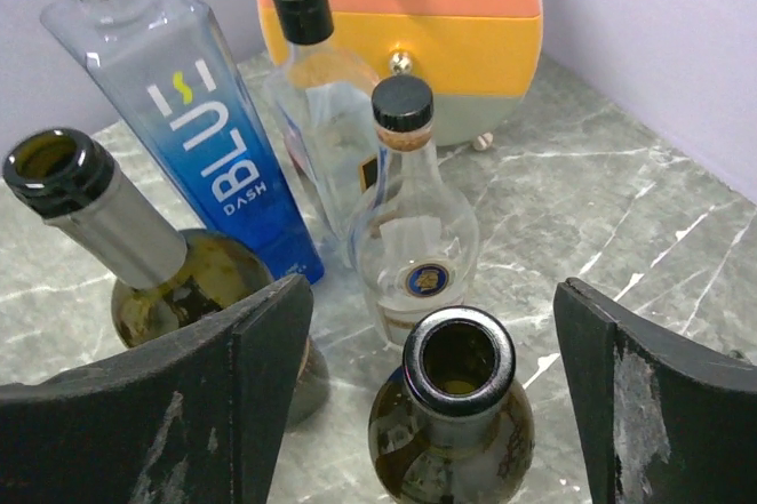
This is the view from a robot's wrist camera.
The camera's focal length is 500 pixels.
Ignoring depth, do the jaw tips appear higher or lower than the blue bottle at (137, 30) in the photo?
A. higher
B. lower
B
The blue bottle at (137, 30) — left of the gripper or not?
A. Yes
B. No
A
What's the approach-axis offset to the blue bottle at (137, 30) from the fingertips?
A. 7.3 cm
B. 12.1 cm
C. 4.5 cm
B
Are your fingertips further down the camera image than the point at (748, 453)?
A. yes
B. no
B
